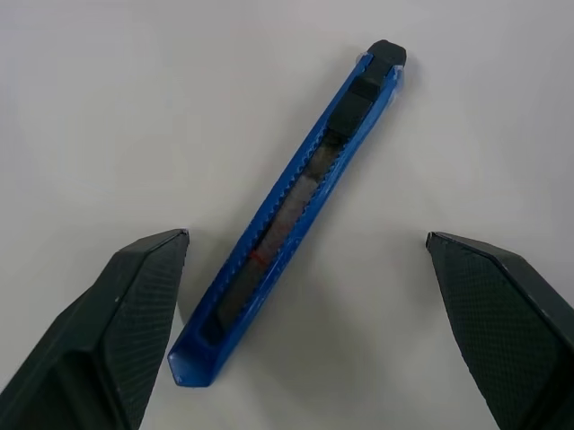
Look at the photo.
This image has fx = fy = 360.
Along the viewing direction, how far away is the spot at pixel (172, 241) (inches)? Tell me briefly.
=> The spot at pixel (172, 241) sits 3.5 inches from the camera.
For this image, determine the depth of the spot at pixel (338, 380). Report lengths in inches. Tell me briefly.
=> Relative to the camera, the spot at pixel (338, 380) sits at a depth of 3.7 inches.
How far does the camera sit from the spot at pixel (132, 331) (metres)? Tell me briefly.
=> The z-distance from the camera to the spot at pixel (132, 331) is 0.066 metres.
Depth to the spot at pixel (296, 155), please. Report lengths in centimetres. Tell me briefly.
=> Seen from the camera, the spot at pixel (296, 155) lies at a depth of 9.9 centimetres.
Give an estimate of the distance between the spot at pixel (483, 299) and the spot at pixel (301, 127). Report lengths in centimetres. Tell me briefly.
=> distance from the spot at pixel (483, 299) to the spot at pixel (301, 127) is roughly 6.6 centimetres
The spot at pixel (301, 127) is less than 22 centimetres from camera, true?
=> Yep.
